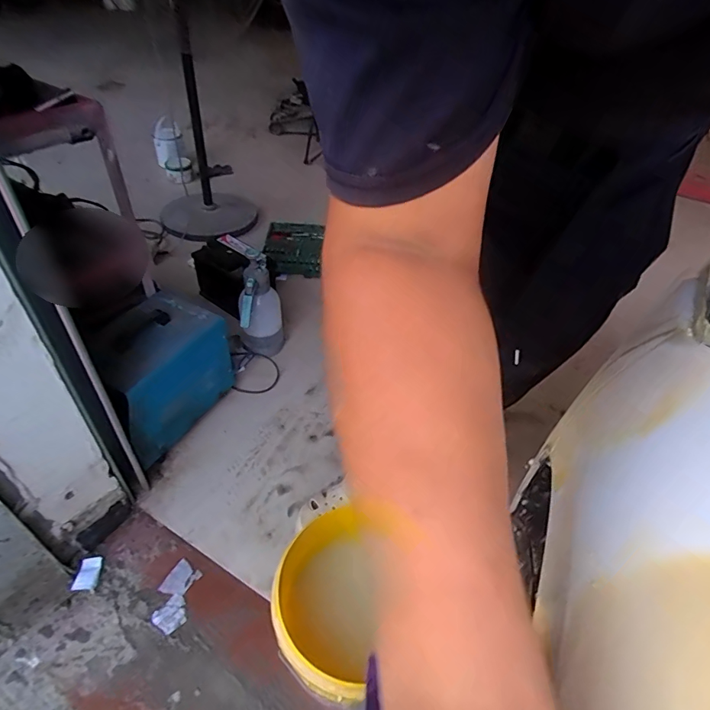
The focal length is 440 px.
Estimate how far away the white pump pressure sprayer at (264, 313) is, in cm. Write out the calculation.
Edges: (254, 259), (265, 355)
Real span ≈ 27.8 cm
Span in pixels = √((265 - 254)² + (355 - 259)²) = 97 px
Depth = focal length · real span / span in pixels = 440 · 27.8 / 97 = 126.1 cm
